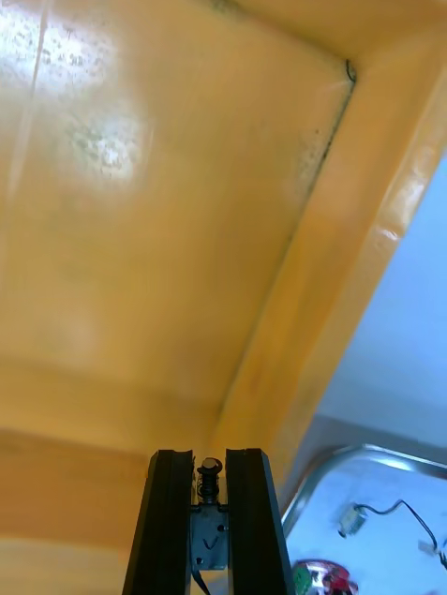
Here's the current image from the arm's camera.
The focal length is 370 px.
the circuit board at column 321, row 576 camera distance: 314 millimeters.
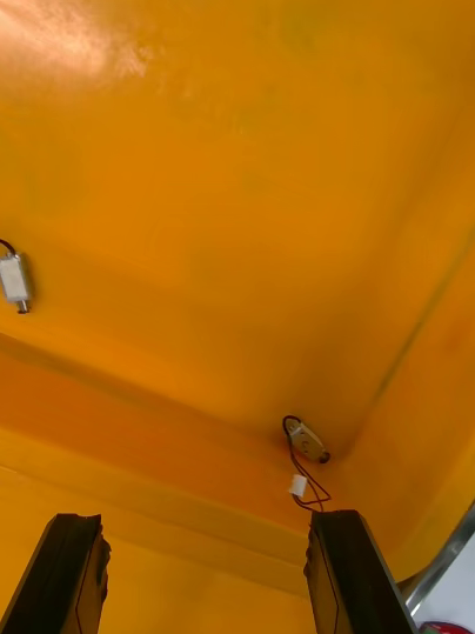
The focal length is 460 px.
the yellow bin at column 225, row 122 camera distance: 205 millimeters.
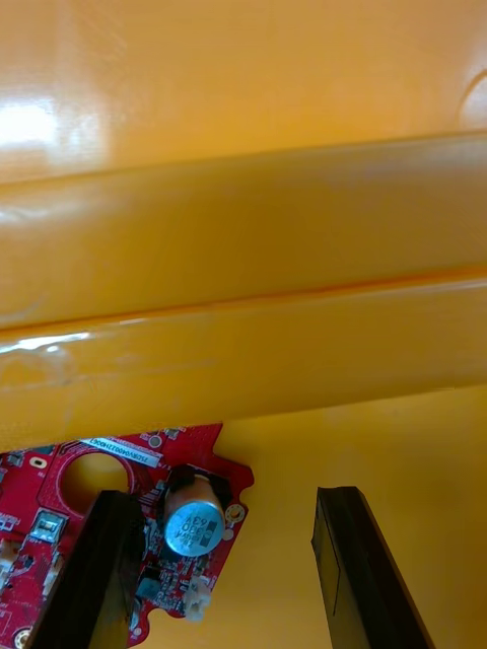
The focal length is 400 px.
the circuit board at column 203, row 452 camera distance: 119 millimeters.
